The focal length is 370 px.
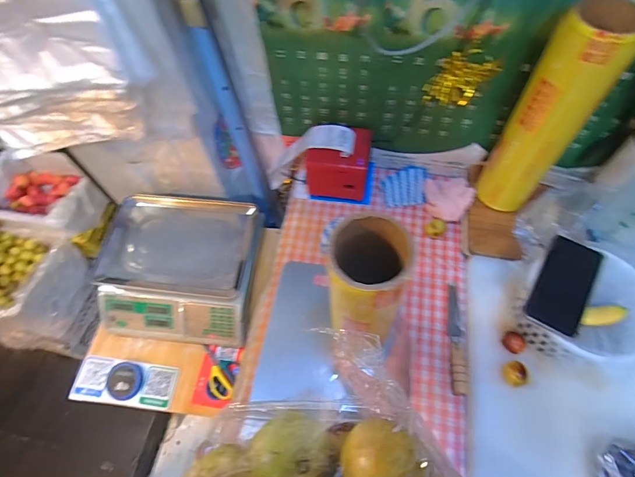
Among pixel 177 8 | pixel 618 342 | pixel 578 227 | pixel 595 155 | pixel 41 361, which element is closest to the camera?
pixel 618 342

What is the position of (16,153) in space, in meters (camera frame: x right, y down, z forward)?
(-0.522, -0.147, 0.643)

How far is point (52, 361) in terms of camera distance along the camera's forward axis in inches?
62.16

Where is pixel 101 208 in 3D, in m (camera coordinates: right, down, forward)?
(-0.727, -0.101, 1.245)

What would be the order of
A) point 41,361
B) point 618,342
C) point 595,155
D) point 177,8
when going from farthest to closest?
point 41,361
point 595,155
point 177,8
point 618,342

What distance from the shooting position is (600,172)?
746 mm

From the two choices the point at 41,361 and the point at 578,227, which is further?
the point at 41,361

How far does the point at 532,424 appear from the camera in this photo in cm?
59.1

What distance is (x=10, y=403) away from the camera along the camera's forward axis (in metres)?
1.491

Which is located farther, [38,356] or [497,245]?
[38,356]

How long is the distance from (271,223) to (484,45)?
640 millimetres

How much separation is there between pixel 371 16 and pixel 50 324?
1.265 m

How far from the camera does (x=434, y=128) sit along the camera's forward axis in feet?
2.579

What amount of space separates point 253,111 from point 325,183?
0.228 meters

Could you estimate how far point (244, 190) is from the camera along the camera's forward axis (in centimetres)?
98.4

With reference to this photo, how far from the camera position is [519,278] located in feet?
2.007

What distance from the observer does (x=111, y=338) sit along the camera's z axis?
0.871 metres

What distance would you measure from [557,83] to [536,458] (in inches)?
22.19

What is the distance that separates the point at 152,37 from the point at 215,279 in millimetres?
498

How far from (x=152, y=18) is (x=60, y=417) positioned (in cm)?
164.0

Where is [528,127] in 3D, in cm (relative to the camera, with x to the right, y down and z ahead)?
(34.4, -18.1, 60.4)

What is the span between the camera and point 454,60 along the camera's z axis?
0.599m

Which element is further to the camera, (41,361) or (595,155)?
(41,361)
